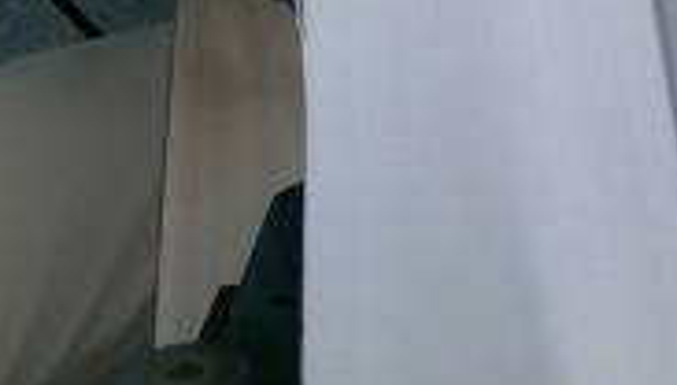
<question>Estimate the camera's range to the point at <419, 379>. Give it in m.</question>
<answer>Roughly 0.070 m</answer>
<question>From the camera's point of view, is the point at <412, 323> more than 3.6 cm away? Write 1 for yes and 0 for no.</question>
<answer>1</answer>
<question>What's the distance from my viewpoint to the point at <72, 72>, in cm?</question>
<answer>Roughly 44.2 cm</answer>
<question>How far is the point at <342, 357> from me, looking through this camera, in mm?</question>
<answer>Roughly 71 mm</answer>
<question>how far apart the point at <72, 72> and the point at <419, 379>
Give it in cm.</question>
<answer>Roughly 40.9 cm</answer>
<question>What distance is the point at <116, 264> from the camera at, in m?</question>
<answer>Roughly 0.425 m</answer>
